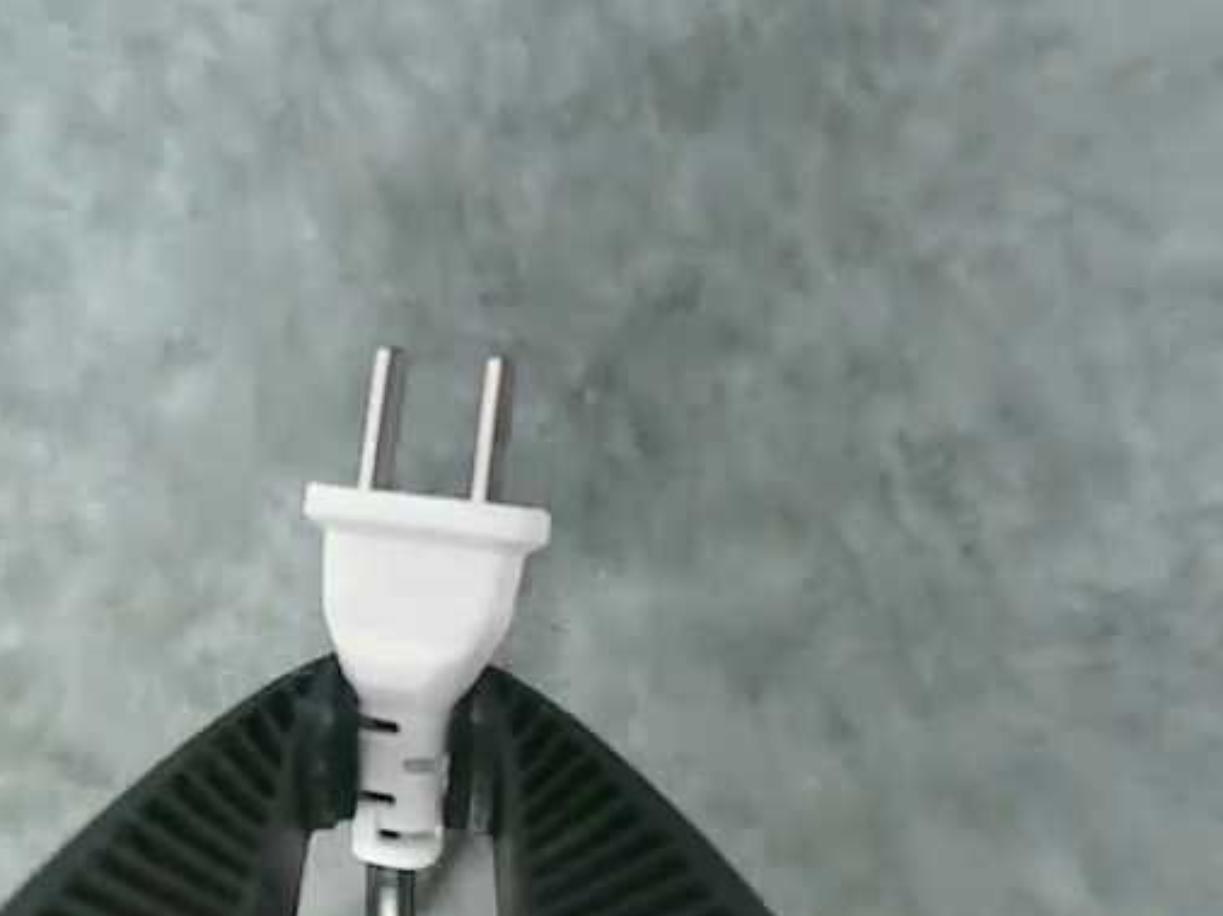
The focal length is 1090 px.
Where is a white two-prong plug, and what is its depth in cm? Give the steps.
Location: (419, 574)
Endpoints: (325, 620), (519, 590)
Size in the image = √((519 - 325)² + (620 - 590)²) = 196 px
Real size ≈ 2.1 cm
Depth = focal length × real size / size in the image = 1090 × 2.1 / 196 = 11.7 cm
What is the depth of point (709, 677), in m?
0.142
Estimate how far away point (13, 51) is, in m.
0.137
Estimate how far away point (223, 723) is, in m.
0.112
